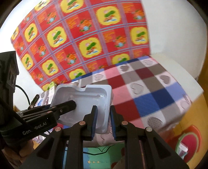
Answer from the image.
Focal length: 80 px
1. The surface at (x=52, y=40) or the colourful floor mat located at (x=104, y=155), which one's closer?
surface at (x=52, y=40)
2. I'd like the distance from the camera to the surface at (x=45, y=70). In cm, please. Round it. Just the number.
43
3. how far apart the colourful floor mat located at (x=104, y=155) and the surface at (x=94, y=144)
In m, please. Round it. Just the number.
0.76
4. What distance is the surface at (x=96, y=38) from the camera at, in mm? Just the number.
364
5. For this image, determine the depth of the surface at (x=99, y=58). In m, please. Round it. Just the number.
0.45
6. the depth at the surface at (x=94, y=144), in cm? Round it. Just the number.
20
